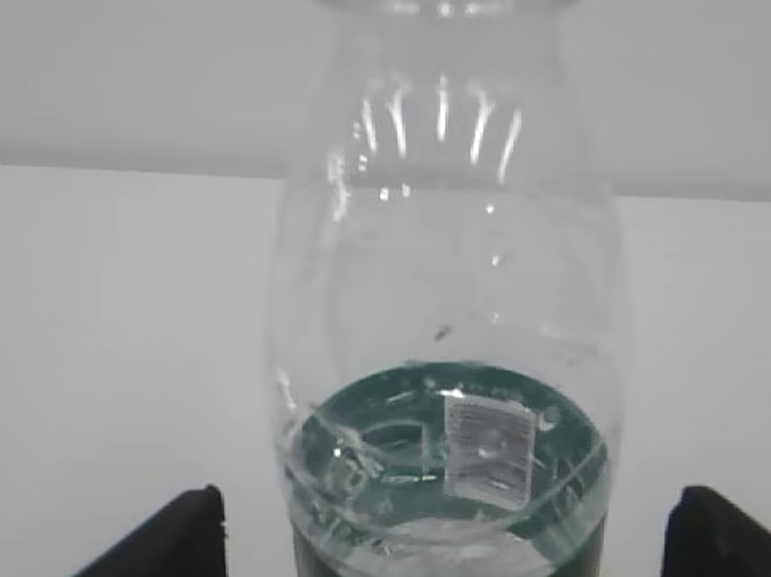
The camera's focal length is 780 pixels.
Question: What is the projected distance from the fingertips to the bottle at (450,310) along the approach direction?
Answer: Roughly 204 millimetres.

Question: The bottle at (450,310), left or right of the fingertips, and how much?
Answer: For the bottle at (450,310): 8 millimetres right.

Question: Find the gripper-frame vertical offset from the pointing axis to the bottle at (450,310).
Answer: Move 46 millimetres down.

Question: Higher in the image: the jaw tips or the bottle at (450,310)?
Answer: In the image, the bottle at (450,310) appears higher than the jaw tips.

